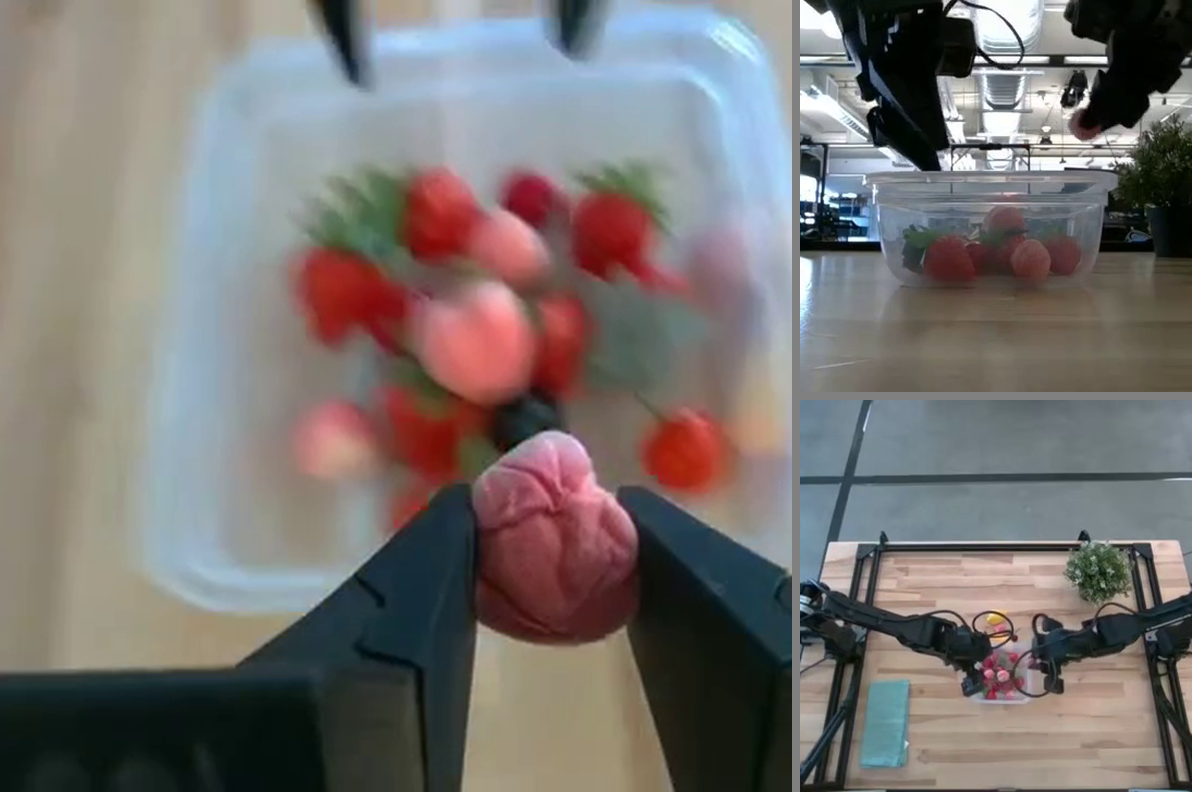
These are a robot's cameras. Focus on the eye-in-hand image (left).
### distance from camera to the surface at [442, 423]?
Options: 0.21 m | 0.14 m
0.21 m

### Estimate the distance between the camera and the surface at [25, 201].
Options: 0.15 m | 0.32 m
0.32 m

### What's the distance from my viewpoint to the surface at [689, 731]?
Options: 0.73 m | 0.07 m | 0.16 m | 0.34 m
0.07 m

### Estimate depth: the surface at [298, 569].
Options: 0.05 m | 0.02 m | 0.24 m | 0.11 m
0.24 m

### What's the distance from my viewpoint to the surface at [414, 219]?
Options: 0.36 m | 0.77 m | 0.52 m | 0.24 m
0.24 m

